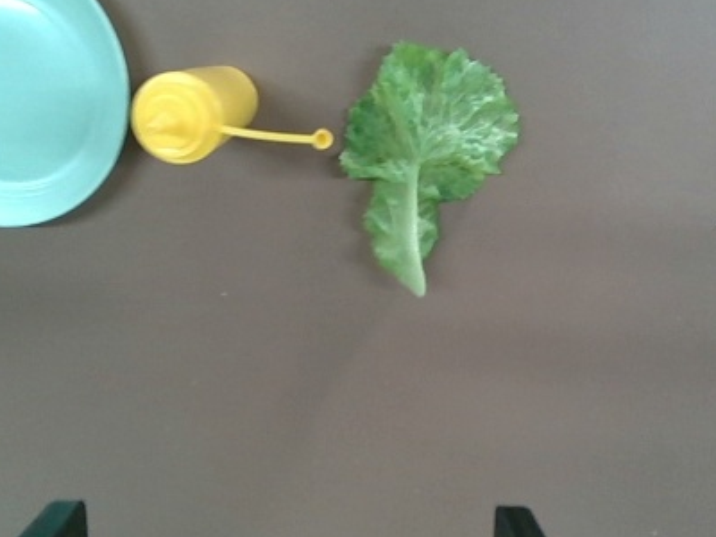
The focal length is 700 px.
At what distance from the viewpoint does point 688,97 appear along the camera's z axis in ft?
1.623

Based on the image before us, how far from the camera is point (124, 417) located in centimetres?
57.5

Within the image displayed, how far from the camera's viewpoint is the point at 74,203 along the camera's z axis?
0.491m

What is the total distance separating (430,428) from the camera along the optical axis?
1.897 feet

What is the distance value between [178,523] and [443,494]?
0.771 ft

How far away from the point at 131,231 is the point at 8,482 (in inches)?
10.34

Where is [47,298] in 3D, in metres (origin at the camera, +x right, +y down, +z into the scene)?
(-0.246, 0.023, 0.542)

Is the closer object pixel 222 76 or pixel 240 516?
pixel 222 76

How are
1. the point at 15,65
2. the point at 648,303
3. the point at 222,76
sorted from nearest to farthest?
the point at 222,76, the point at 15,65, the point at 648,303

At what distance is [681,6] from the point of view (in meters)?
0.476

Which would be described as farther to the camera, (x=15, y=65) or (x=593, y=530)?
(x=593, y=530)

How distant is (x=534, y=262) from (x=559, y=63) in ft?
0.480

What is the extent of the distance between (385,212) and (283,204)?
79mm

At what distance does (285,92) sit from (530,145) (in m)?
0.181

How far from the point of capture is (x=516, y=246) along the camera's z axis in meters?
0.529

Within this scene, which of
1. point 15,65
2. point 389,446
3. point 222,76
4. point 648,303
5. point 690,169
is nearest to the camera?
point 222,76

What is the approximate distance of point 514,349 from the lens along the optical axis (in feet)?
1.823

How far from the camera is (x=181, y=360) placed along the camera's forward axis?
55.9 centimetres

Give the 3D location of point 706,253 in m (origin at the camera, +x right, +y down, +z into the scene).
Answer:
(0.265, -0.012, 0.531)

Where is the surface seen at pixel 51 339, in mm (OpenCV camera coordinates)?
(-248, 57, 553)

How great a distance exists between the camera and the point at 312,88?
492 millimetres

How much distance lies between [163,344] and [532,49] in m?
0.357

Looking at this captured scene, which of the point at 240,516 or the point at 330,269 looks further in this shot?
the point at 240,516
